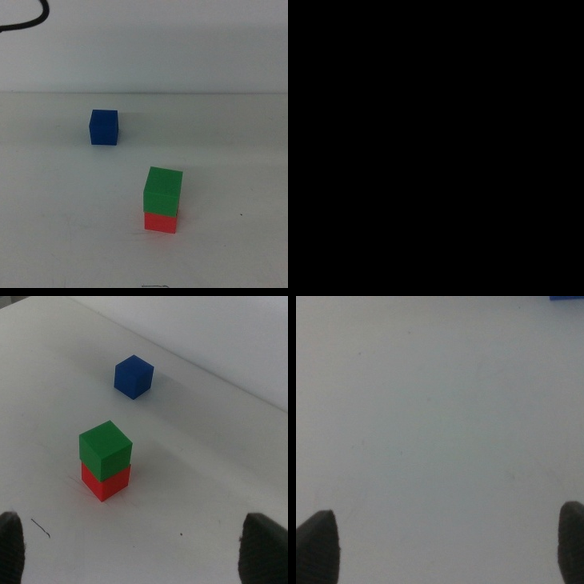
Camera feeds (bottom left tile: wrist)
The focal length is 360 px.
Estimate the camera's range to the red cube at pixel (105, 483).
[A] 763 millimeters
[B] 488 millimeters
B
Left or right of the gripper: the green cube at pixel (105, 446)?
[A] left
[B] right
A
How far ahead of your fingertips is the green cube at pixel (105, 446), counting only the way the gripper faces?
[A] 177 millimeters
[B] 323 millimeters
B
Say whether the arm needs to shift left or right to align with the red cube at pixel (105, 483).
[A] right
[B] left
B
